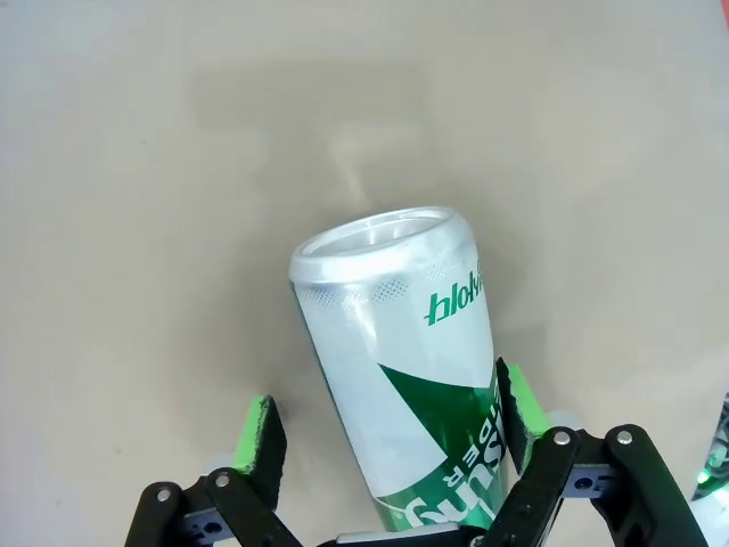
- For the point at (75, 452) and the tan table at (136, 171), which is farther from the camera?
- The point at (75, 452)
- Tell me if the point at (83, 39) is beyond 5 cm from the camera. Return a boolean.
- True
- Estimate the camera's range to the point at (507, 385).
- 12.6 cm
- I want to know how far the point at (215, 185) is from the camera.
- 12.5 cm
- How much is the distance from the tan table at (136, 171) to the point at (68, 45)?
- 6.0 cm
- Is the camera more than 7 cm away from the point at (353, 54)? Return a boolean.
- True
- Is the point at (68, 45) more than 4 cm from where the picture was taken? Return a boolean.
- True
